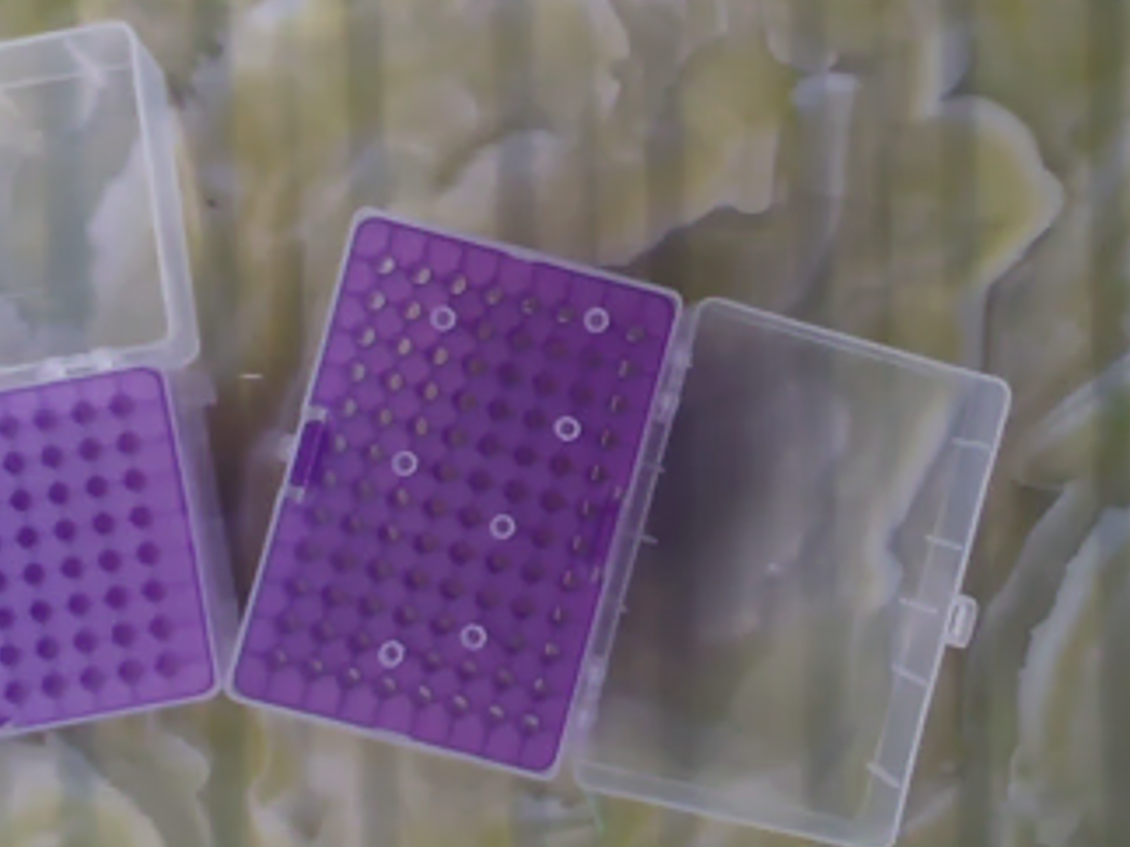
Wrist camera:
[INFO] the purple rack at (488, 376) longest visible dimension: 11.9 centimeters.
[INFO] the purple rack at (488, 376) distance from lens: 37.8 centimeters.
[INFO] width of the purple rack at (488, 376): 7.9 centimeters.
